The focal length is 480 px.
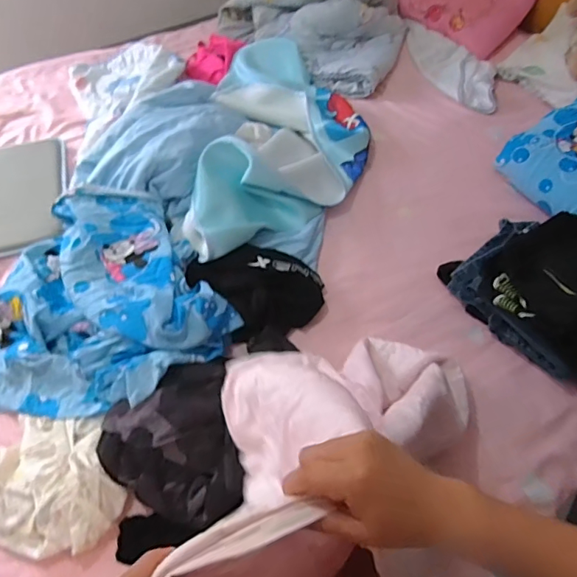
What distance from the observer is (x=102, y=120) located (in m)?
1.374

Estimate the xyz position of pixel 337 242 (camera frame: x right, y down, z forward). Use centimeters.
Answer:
(11.9, -11.6, 112.8)

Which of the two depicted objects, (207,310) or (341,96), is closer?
(207,310)

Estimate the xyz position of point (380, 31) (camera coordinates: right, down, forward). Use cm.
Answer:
(32.4, -90.7, 155.2)

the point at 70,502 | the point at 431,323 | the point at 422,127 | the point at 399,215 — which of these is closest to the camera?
the point at 70,502

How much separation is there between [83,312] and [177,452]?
1.070 feet

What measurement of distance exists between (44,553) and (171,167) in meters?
0.734

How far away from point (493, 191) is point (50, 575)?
1.180 meters

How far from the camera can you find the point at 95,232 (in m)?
1.024

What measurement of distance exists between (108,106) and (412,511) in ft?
4.618

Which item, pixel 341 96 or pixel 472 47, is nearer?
pixel 341 96

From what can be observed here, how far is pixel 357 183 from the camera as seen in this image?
4.075 ft

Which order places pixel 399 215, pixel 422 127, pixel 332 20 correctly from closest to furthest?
pixel 399 215, pixel 422 127, pixel 332 20

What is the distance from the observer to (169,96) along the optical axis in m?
1.282

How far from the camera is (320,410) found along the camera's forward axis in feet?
1.777

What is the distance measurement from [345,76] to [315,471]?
1349 mm

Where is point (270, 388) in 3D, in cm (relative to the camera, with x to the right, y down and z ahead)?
(-2.1, 13.2, 69.3)

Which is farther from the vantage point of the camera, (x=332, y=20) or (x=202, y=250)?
(x=332, y=20)

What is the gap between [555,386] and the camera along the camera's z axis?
0.925 meters

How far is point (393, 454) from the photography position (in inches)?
14.93

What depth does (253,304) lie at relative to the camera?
97.2cm

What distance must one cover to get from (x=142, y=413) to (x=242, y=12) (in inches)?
54.30

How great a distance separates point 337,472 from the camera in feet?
1.183
